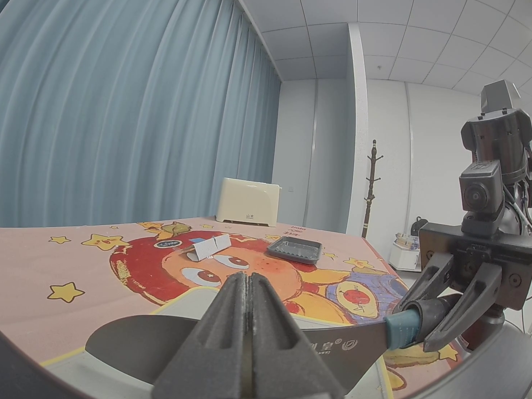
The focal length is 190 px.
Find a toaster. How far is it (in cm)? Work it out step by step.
Pixel: (249, 202)
Opposite edges: (219, 199), (278, 206)
Span in the image = sqrt((278 - 219)^2 + (206 - 199)^2) = 59 px
True span ≈ 21.9 cm
Depth = focal length * true span / span in the image = 190 * 21.9 / 59 = 70.5 cm
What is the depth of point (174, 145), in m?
1.160
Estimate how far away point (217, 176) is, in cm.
160.7
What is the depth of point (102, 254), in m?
0.226
